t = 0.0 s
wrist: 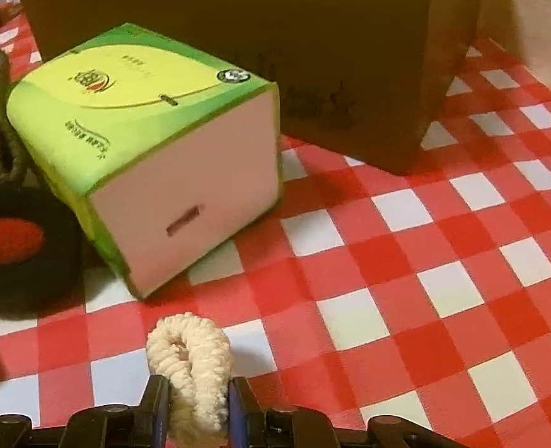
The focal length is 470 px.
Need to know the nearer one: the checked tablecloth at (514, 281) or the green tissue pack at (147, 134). the green tissue pack
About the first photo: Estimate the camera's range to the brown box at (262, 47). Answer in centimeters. around 26.4 cm
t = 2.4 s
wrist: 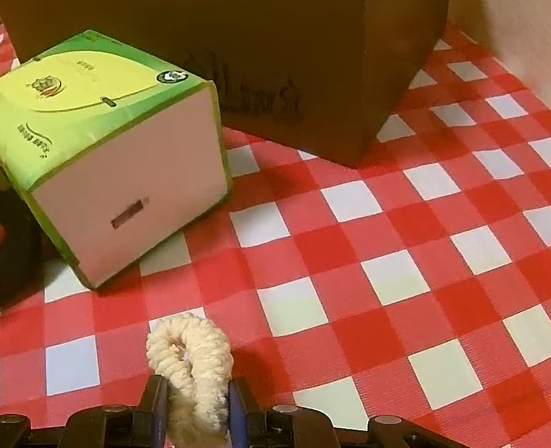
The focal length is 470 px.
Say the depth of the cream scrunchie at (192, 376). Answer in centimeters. around 14.7 cm
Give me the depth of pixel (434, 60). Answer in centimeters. around 37.9 cm
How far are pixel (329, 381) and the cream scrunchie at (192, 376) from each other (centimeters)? around 7.2 cm
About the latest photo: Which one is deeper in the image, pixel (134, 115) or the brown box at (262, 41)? the brown box at (262, 41)
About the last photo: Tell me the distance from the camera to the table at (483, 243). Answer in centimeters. around 24.4 cm
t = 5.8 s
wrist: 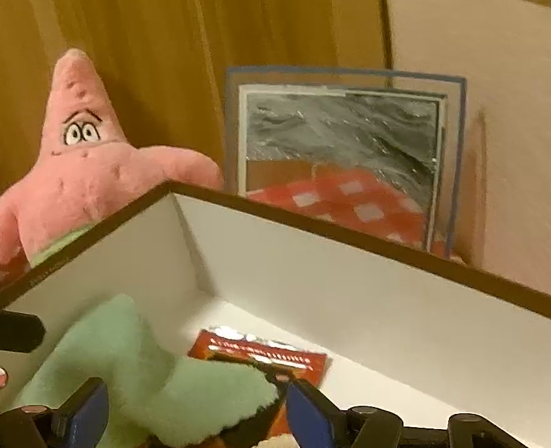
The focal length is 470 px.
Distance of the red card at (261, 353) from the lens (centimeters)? around 35.4 cm
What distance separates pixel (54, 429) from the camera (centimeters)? around 9.8 cm
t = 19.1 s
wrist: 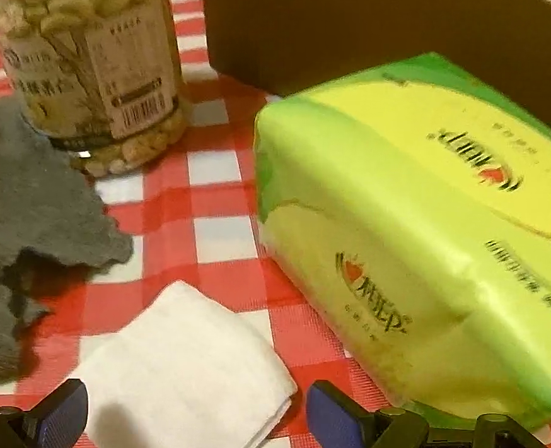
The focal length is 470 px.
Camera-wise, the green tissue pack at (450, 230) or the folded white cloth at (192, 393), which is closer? the green tissue pack
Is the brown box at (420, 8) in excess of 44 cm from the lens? no
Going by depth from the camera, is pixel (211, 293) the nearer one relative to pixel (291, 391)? no
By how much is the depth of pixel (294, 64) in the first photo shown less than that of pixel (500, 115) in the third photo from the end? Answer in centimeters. 6.3 cm
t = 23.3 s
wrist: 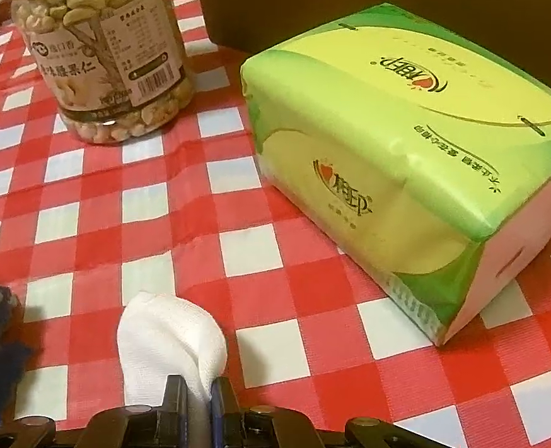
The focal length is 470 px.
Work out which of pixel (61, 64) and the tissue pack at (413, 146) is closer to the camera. the tissue pack at (413, 146)
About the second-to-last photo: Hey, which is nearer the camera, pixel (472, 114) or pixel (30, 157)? pixel (472, 114)
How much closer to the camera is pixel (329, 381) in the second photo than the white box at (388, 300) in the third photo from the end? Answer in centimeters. 9.1 cm
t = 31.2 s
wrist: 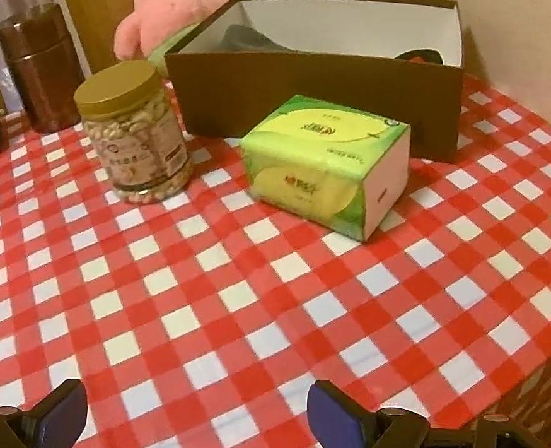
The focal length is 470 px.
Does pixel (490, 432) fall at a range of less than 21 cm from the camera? yes
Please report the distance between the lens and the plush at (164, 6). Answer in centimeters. around 68.4 cm
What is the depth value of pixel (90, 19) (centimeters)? around 75.0 cm
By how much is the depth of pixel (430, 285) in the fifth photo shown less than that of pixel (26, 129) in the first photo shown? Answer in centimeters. 3.4 cm
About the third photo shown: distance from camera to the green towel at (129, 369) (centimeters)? around 29.4 cm
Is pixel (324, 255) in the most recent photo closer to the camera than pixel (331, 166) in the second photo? no
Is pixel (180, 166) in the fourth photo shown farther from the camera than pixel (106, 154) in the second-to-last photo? no
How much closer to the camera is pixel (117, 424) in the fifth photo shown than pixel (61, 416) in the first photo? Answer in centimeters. 9.4 cm
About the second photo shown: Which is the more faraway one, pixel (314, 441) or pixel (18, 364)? pixel (18, 364)
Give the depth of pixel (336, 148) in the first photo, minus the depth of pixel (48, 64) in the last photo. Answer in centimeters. -33.0 cm
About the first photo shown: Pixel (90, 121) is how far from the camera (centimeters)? around 18.5 cm
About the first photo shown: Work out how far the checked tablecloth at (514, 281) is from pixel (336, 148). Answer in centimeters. around 13.3 cm
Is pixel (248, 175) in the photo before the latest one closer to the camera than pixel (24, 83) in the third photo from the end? no
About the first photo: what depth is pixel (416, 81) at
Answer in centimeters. around 23.0 cm
